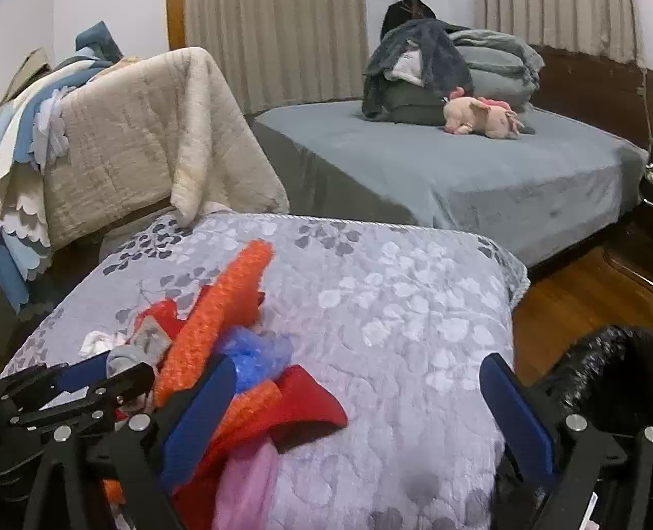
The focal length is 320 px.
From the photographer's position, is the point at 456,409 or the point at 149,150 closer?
the point at 456,409

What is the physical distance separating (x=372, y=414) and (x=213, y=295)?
0.440ft

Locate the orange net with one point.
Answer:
[219, 317]

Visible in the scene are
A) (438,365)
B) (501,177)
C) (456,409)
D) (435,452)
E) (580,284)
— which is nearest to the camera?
(435,452)

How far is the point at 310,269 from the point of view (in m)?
0.347

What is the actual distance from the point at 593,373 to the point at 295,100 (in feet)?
8.564

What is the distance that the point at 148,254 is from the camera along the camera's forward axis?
0.425 metres

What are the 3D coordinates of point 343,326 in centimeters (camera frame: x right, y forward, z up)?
(1.4, 27.2, -5.3)

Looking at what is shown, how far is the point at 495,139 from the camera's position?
3.121 ft

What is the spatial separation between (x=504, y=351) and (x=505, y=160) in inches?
28.76

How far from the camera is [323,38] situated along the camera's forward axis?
81.25 inches

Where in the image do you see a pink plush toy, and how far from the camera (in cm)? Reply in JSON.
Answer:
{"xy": [485, 117], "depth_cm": 95.3}

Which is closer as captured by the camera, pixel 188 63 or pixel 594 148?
pixel 188 63

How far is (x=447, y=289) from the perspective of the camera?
288 millimetres

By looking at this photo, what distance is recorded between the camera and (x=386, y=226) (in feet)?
1.298

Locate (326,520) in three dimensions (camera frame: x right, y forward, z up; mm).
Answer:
(-5, 140, -149)

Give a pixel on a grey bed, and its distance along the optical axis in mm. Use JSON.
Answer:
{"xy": [460, 169], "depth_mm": 675}

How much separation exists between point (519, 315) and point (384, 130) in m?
0.810

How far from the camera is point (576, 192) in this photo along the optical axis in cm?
79.6

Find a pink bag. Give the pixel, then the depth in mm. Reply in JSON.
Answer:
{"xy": [250, 496], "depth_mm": 131}

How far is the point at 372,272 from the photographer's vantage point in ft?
1.074
